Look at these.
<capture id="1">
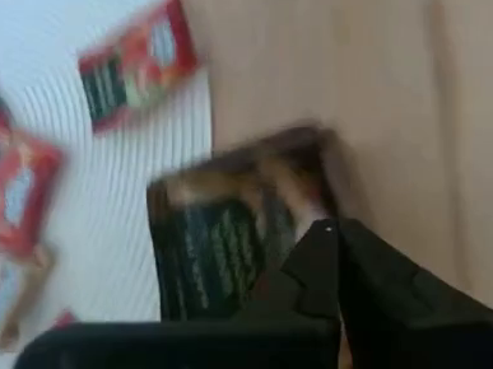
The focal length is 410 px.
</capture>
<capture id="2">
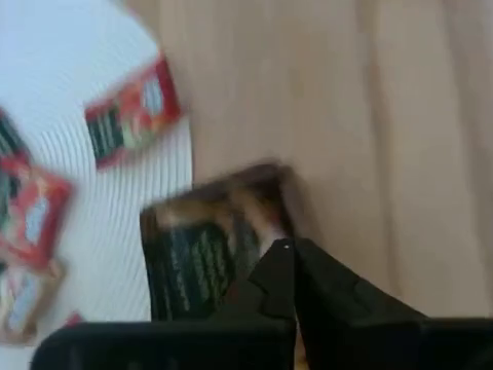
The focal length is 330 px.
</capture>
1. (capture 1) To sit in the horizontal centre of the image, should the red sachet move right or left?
right
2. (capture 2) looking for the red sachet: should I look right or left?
left
